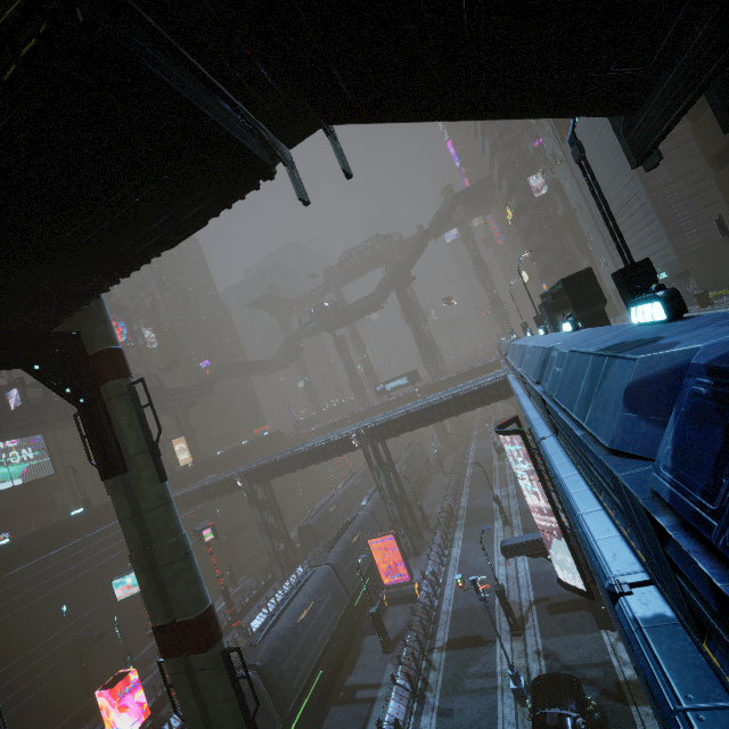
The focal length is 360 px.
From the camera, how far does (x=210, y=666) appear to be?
1123 cm

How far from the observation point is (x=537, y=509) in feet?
102

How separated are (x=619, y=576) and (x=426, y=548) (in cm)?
3140

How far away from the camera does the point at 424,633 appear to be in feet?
69.5

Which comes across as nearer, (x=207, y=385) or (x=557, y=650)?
(x=557, y=650)

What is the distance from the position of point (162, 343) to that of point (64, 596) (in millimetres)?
44551

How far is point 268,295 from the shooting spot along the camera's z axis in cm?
7962

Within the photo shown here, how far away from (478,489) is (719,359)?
137ft

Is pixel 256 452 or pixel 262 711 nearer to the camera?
pixel 262 711

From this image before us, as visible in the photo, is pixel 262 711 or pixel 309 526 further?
pixel 309 526

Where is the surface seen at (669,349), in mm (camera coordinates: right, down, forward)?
(2704, -136, 3234)

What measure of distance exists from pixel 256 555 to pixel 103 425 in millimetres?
43400

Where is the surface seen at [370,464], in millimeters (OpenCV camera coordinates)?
(548, 8712, 31859)

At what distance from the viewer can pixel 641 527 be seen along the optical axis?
3.05 metres

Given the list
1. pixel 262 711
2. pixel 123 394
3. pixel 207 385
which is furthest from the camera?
pixel 207 385

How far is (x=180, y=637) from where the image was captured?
1152 centimetres

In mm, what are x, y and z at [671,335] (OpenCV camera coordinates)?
(3240, -307, 3848)

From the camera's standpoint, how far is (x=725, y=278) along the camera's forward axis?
20438mm

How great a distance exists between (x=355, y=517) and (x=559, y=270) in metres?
38.7

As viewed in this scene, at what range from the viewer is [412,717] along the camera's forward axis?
55.1 feet

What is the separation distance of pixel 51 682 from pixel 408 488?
1377 inches

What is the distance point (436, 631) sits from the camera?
21.6 m

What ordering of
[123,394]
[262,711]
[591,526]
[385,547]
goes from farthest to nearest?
1. [385,547]
2. [262,711]
3. [123,394]
4. [591,526]
